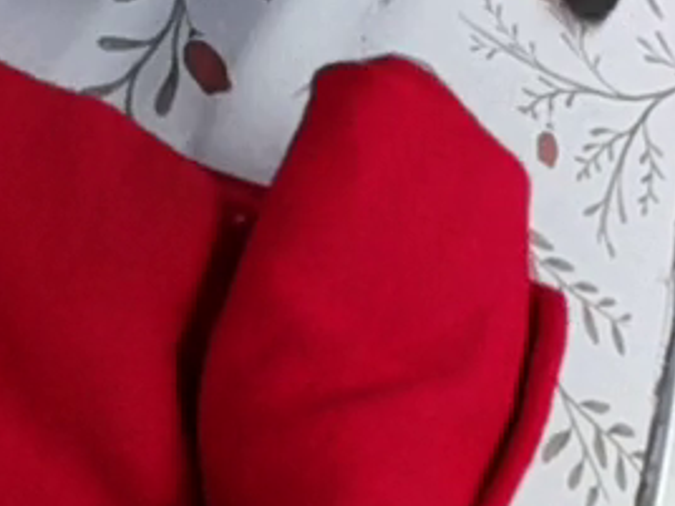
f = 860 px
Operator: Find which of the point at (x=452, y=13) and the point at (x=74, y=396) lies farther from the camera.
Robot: point at (x=452, y=13)
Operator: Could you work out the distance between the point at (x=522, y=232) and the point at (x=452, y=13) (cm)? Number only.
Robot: 7.4
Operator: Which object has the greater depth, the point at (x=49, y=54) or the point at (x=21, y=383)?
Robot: point at (x=49, y=54)
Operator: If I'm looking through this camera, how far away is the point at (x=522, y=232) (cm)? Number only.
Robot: 10.9
